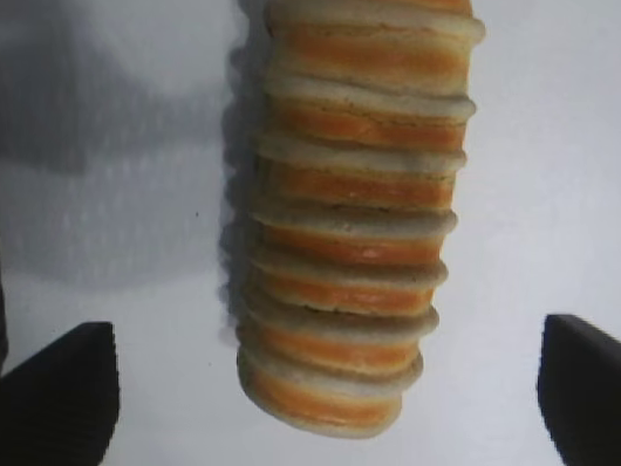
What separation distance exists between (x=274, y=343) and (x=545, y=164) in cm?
10.8

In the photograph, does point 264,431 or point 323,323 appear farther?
point 264,431

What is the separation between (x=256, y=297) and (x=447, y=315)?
0.07m

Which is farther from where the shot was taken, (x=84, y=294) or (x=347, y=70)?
(x=84, y=294)

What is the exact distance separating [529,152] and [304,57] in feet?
0.29

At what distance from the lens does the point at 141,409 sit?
0.20 meters

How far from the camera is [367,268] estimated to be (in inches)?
6.13

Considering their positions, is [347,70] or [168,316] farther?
[168,316]

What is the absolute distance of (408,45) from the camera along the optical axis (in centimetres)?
14.8

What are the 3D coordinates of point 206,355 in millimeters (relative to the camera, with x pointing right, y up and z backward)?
(-34, -41, -203)

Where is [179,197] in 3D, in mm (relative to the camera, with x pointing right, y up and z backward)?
(-41, 11, -191)

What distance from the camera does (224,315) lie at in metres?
0.20

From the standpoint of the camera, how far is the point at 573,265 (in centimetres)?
20.7

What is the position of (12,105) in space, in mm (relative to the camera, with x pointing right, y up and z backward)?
(-90, 38, -182)

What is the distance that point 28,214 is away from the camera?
188mm

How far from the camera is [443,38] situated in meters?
0.15

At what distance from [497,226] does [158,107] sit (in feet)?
0.38

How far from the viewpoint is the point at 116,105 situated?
0.603ft

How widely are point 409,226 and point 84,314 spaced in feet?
0.36

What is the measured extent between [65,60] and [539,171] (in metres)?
0.15

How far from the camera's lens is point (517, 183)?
20.0cm
